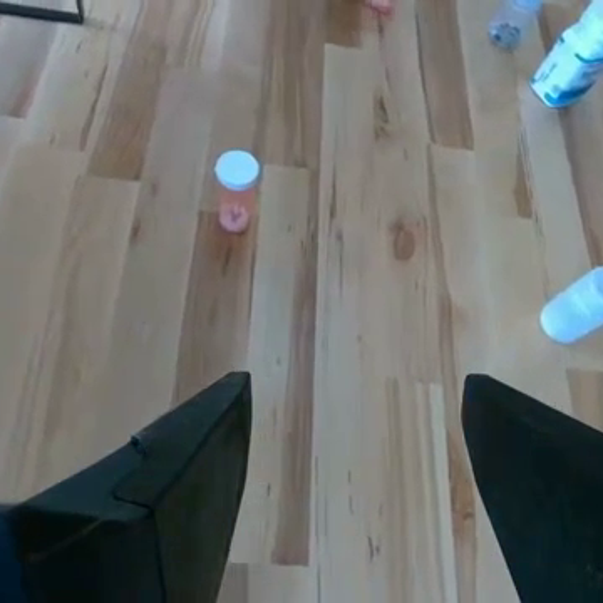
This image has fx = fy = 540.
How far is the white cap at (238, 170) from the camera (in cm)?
33.9
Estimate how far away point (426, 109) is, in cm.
46.9
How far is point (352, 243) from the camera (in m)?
0.40
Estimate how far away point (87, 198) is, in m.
0.38
